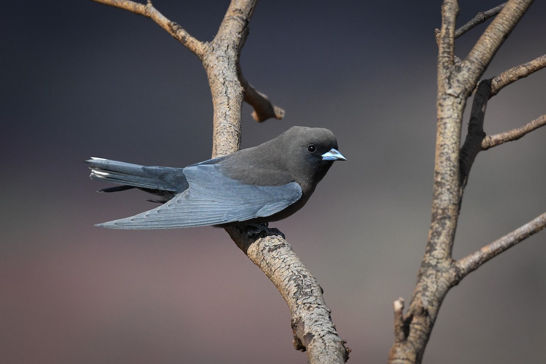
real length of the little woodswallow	11.8 centimeters
